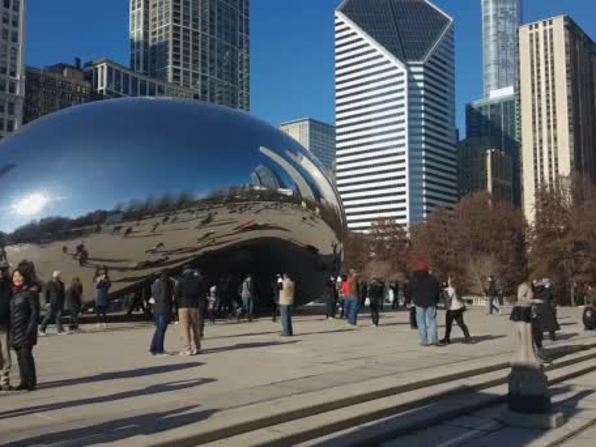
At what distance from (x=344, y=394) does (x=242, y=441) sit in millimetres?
1899

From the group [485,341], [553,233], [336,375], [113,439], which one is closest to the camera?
[113,439]

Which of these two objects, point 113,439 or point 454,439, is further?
point 454,439

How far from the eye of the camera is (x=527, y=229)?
56.9 meters

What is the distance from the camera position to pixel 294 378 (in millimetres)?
8579

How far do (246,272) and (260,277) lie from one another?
100cm

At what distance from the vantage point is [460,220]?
63.6 meters

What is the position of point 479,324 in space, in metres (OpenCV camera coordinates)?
(5.80, 3.25, 19.77)

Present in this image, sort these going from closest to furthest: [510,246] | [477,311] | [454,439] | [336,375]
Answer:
[454,439], [336,375], [477,311], [510,246]

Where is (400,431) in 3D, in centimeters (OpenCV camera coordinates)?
(111, 225, 671)

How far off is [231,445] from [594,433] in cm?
414

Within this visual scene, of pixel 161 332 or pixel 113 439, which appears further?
pixel 161 332

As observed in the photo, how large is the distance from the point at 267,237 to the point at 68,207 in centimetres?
571

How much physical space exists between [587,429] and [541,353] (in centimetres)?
425

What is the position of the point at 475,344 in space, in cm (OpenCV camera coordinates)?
(384, 262, 1339)

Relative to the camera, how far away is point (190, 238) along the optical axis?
17.0m

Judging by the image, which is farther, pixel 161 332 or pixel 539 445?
pixel 161 332

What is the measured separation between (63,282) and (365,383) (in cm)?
1028

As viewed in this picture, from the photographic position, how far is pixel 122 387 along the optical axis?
7.97 meters

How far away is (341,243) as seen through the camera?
22.3 meters

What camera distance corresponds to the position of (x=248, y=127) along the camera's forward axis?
19153 mm

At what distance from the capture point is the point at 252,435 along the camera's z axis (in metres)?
5.94

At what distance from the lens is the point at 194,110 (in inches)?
744
